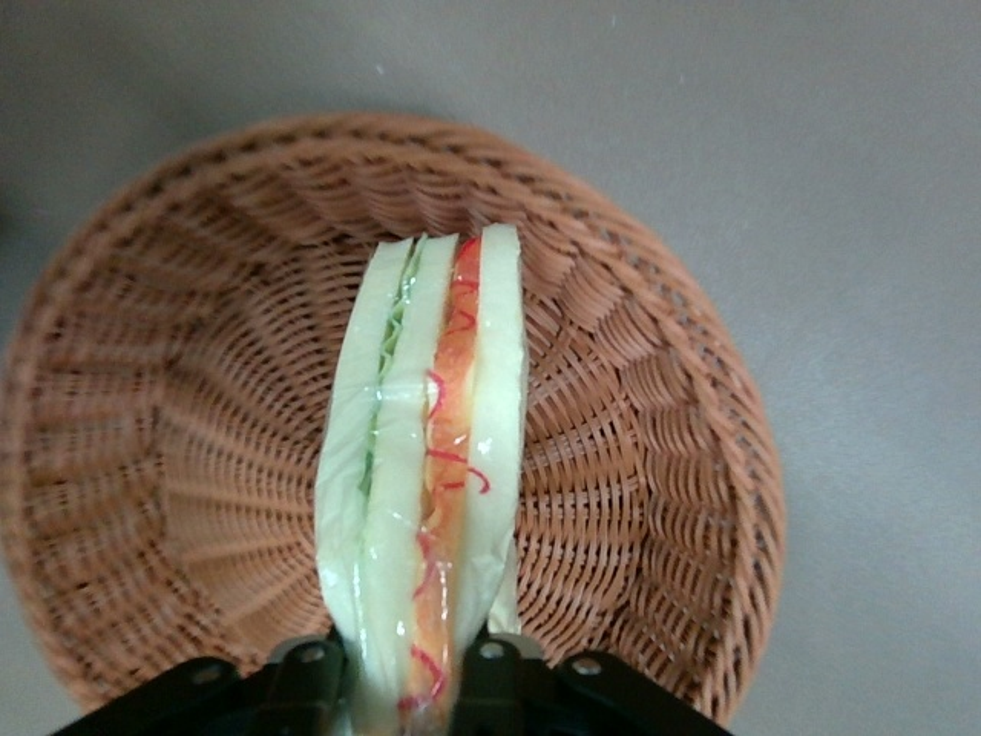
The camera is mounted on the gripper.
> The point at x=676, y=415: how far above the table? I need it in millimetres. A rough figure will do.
37
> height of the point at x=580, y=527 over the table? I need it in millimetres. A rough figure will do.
17
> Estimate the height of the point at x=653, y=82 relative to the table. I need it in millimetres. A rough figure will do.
0
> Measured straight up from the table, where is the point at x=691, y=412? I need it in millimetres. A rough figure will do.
45
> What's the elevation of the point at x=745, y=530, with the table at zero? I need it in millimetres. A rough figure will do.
57
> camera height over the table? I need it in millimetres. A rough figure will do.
245
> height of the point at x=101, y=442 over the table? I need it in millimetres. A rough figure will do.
30
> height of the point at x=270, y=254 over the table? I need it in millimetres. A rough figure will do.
17
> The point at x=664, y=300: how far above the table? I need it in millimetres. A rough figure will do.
54
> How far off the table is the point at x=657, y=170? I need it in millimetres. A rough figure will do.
0
